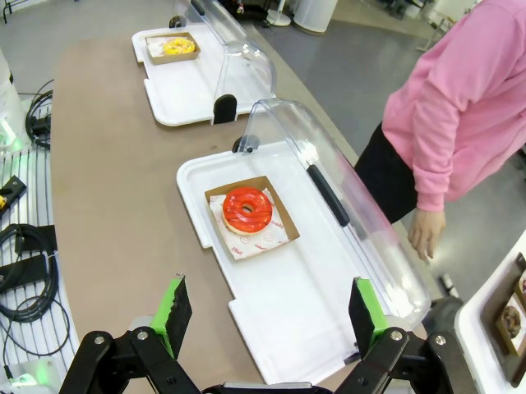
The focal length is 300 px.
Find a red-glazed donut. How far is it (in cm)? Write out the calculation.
Pixel: (247, 208)
Opposite edges: (223, 210), (271, 210)
Size in the image = 271 − 223 = 48 px
Physical size ≈ 8.6 cm
Distance from the camera = focal length × physical size ÷ size in the image = 300 × 8.6 ÷ 48 = 53.8 cm
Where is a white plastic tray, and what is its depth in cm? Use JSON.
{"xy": [291, 290], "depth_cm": 49.5}
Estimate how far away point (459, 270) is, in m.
1.787
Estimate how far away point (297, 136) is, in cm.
44.4
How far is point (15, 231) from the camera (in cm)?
53.0
